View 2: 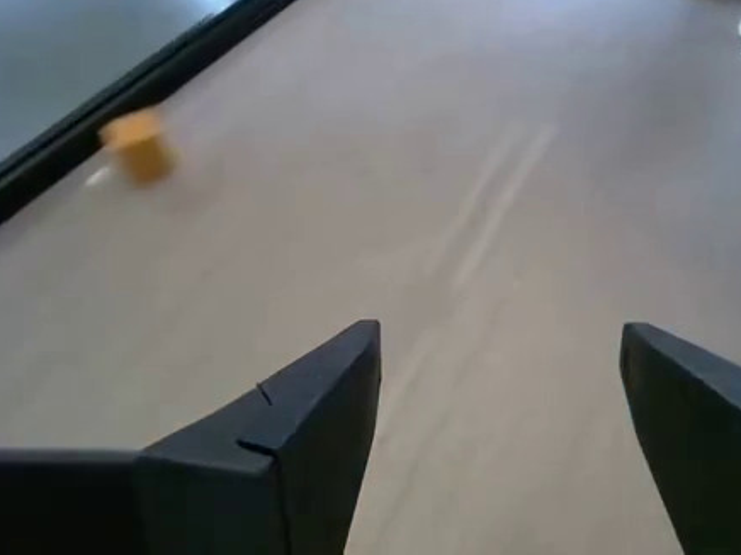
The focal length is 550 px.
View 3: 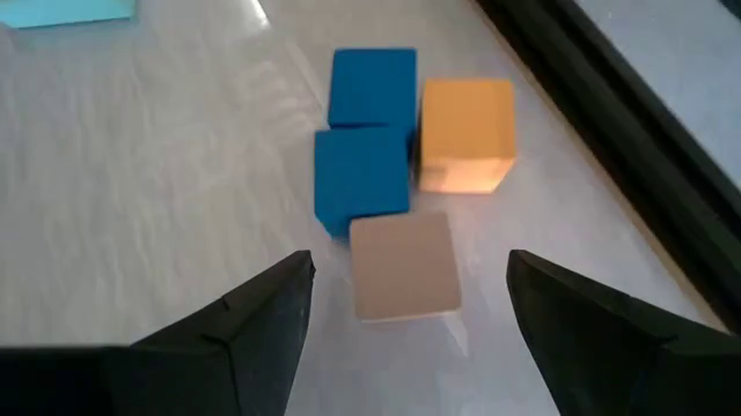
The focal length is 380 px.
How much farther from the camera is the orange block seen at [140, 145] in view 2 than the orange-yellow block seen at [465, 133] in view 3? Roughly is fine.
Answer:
24 centimeters
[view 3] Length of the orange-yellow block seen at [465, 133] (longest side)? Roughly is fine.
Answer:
about 4 centimeters
